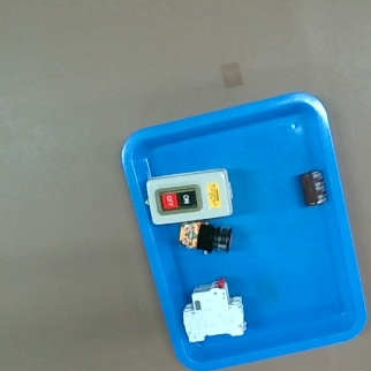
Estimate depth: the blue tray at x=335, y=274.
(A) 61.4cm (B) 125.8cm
(A)
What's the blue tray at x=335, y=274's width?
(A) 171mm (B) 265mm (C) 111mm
(B)
